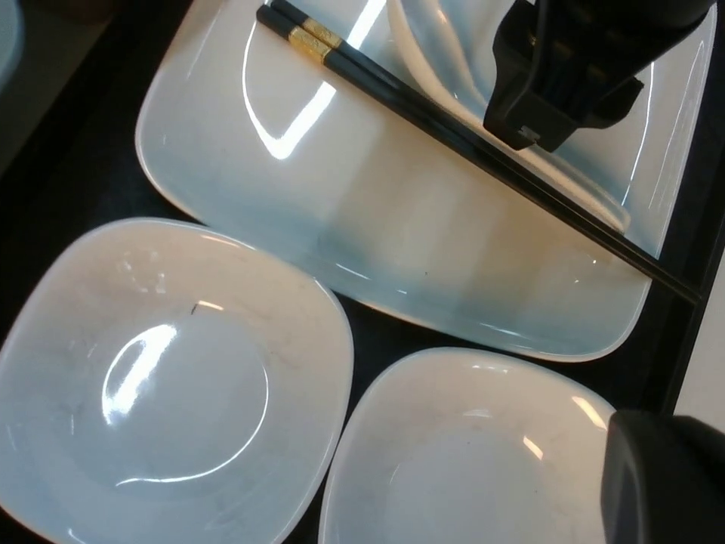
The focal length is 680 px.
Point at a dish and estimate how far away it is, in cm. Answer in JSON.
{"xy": [162, 412], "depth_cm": 26.9}
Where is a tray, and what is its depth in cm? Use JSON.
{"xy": [75, 186], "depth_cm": 28.7}
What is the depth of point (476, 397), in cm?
28.4
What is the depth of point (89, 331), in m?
0.266
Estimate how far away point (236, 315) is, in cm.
28.2
